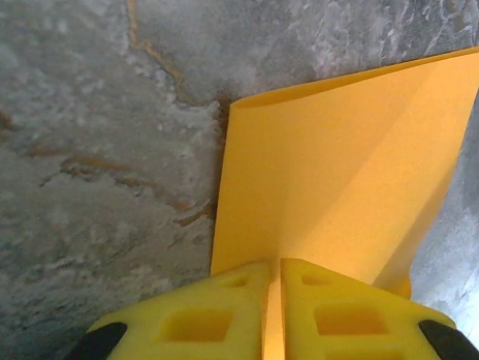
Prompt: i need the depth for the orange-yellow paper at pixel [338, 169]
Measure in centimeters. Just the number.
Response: 9.3

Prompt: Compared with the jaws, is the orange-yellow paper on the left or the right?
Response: right

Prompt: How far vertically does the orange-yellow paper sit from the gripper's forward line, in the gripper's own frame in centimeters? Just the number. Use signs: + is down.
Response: -2.3

